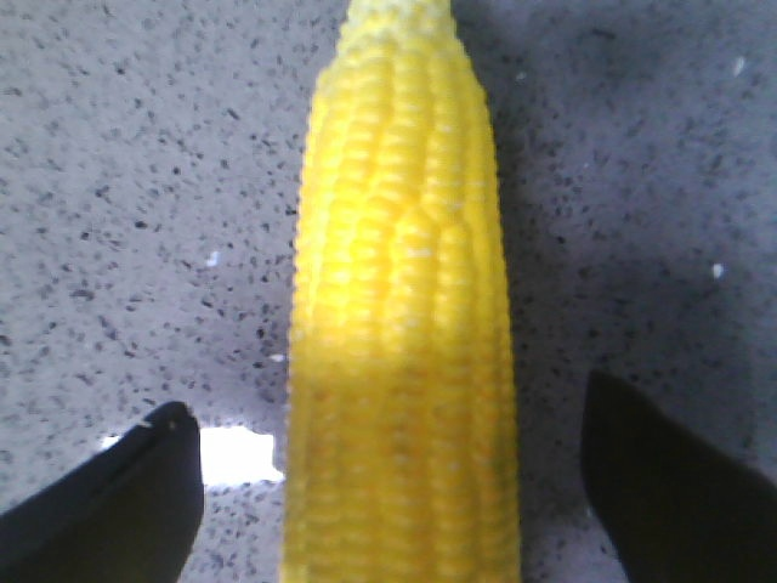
Straight-line range from the fingertips to the corn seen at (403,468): 9 millimetres.
